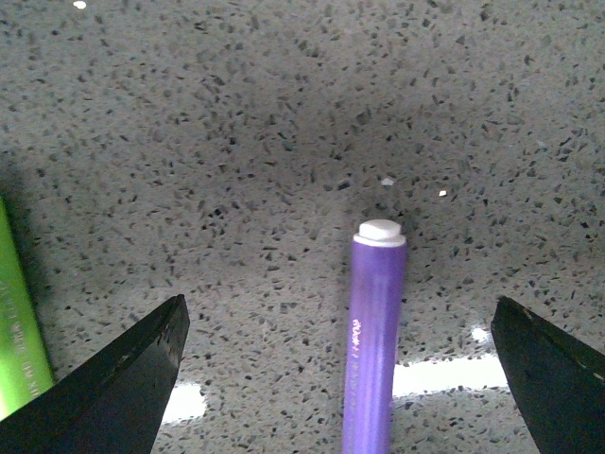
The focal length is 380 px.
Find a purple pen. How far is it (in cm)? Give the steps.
Pixel: (379, 243)
Opposite edges: (347, 335), (397, 338)
Span in the image = √((397 - 347)² + (338 - 335)²) = 50 px
Real span ≈ 1.5 cm
Depth = focal length · real span / span in the image = 380 · 1.5 / 50 = 11.4 cm
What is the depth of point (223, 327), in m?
0.12
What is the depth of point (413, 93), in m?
0.12
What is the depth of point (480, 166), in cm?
11.9
